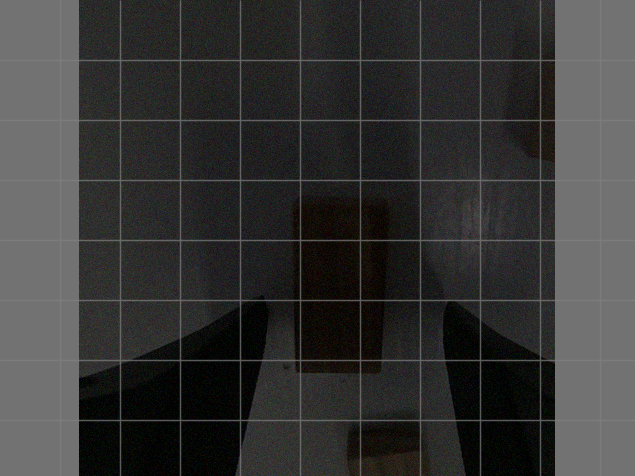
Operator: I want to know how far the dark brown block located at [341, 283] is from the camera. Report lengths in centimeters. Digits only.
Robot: 13.4
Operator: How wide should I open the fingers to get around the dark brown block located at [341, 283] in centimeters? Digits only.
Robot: 2.9
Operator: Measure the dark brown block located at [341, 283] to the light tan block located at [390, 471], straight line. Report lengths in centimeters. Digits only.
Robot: 8.0
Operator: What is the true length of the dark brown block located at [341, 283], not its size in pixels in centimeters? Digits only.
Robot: 6.0
